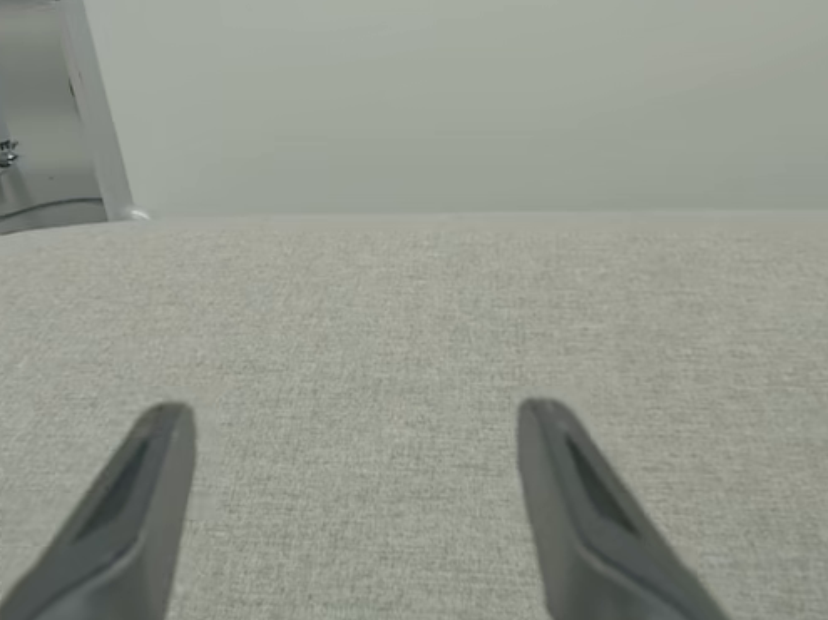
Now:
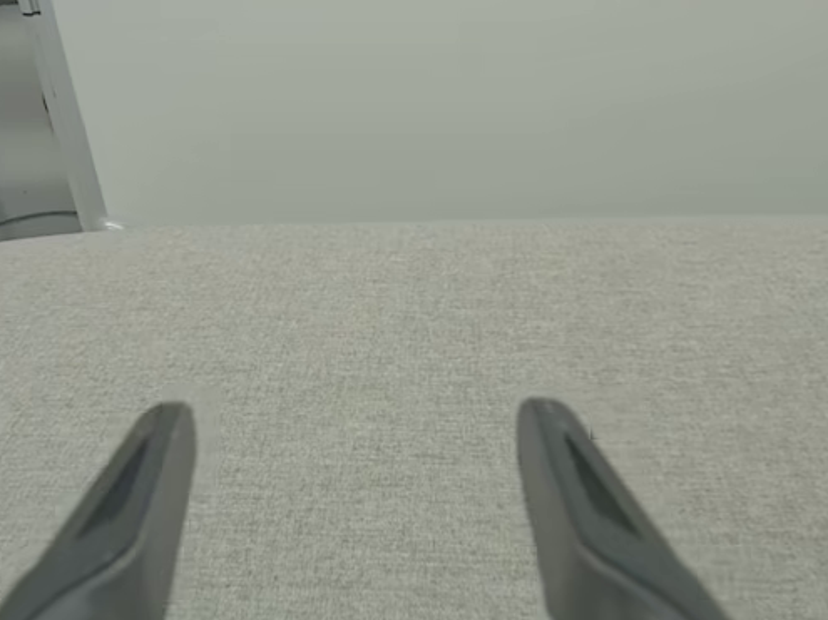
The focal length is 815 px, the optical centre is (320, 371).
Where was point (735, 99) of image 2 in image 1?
[786, 88]
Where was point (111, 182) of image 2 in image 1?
[137, 170]
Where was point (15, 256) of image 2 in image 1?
[40, 246]
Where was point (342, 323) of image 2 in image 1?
[378, 321]
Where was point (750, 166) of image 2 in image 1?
[800, 158]
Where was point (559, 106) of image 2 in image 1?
[601, 94]
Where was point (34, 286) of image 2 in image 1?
[58, 278]
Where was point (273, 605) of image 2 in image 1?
out of view
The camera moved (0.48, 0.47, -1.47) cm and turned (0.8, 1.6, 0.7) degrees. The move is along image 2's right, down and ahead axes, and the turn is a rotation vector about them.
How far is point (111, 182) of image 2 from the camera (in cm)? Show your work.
Match in image 1: (137, 170)
Lens distortion: small
With the camera's turn undone = (137, 170) rotated by (-0.8, -1.6, -0.7) degrees = (111, 183)
Shift in y = 183 − 182 = 1 px, too small to triangulate
Estimated depth ≈ 71.9 cm
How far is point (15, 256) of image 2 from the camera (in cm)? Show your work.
Match in image 1: (40, 246)
Lens distortion: small
With the camera's turn undone = (40, 246) rotated by (-0.8, -1.6, -0.7) degrees = (13, 260)
Shift in y = 260 − 256 = 4 px, too small to triangulate
Estimated depth ≈ 45.4 cm
